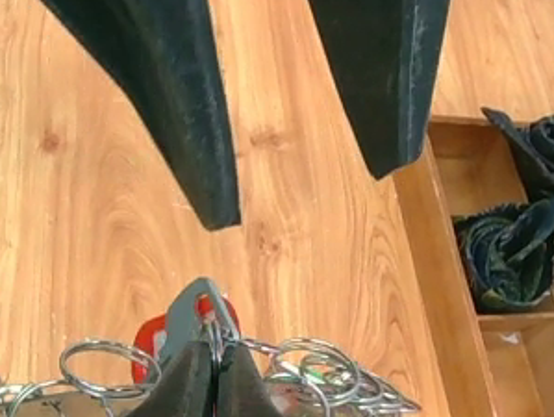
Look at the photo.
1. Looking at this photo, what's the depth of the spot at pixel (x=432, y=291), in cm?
roughly 56 centimeters
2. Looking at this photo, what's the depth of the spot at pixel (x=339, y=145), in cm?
roughly 61 centimeters
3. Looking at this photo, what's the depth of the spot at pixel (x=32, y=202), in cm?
roughly 48 centimeters
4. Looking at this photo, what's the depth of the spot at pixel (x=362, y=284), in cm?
roughly 56 centimeters
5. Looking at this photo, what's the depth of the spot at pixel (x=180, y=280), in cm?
roughly 50 centimeters
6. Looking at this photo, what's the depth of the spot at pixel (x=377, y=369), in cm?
roughly 53 centimeters
